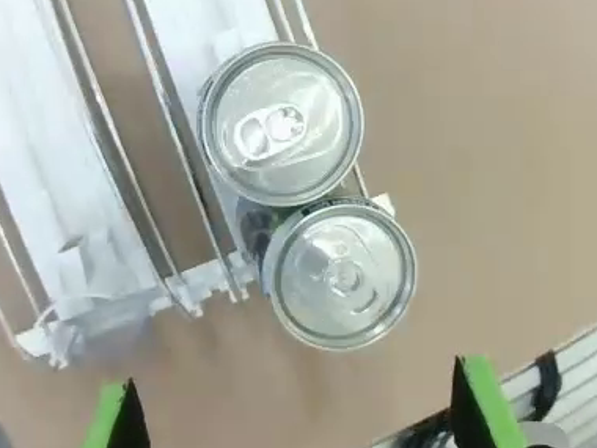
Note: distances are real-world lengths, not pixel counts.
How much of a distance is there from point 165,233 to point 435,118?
18.1 cm

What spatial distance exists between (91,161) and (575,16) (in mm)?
336

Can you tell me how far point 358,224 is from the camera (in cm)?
19.7

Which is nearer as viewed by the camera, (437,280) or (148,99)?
(148,99)

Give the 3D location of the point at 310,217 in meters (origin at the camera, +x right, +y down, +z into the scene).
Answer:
(0.004, -0.002, 0.193)

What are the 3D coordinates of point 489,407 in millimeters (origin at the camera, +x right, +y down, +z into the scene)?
(42, 40, 116)

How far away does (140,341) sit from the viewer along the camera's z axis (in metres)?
0.34

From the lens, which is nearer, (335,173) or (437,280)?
(335,173)

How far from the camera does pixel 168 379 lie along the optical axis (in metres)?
0.35

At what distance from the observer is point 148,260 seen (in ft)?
1.06

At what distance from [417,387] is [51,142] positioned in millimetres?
287

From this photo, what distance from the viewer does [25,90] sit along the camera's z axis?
296 mm

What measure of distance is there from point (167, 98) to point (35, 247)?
118mm

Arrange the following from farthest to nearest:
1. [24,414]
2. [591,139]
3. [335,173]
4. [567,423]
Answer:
[567,423] → [591,139] → [24,414] → [335,173]

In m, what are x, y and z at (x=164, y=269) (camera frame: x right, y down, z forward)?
(-0.080, 0.027, 0.330)

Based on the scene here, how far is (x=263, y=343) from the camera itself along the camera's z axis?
353 millimetres

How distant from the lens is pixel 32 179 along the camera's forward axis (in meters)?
0.30

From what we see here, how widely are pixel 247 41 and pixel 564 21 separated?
0.729 feet

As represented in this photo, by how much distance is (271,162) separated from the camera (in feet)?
0.61

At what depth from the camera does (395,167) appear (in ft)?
1.14

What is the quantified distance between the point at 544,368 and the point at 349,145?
1.573ft

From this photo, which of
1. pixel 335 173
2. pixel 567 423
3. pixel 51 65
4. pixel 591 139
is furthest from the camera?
pixel 567 423

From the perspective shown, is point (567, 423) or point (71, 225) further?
point (567, 423)
